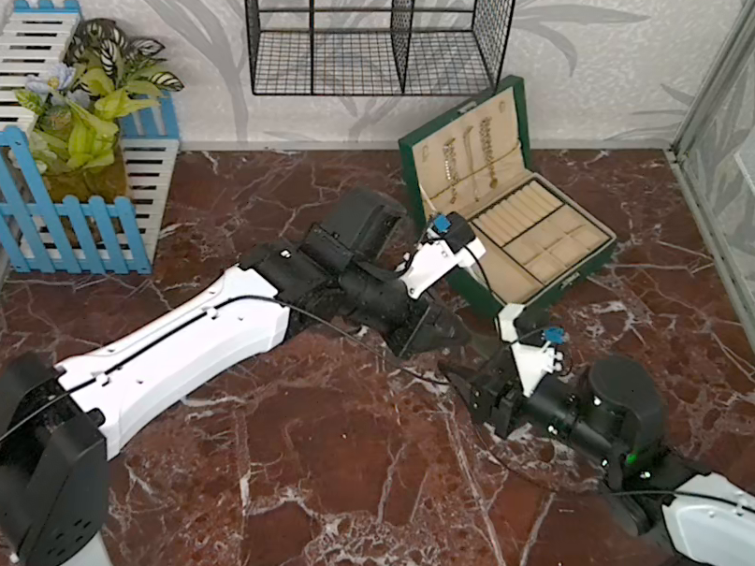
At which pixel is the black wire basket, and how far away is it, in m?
(328, 15), 1.065 m
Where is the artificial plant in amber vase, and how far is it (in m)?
(79, 110), 0.904 m
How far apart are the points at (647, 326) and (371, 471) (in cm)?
46.0
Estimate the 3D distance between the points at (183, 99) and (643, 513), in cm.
90.5
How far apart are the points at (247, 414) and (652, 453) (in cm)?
49.3
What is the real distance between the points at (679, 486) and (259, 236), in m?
0.684
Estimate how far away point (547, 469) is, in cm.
87.0
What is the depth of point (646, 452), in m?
0.653
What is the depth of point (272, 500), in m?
0.845
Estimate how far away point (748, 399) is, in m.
0.934
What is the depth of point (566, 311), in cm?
101.9
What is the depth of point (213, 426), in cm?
90.8
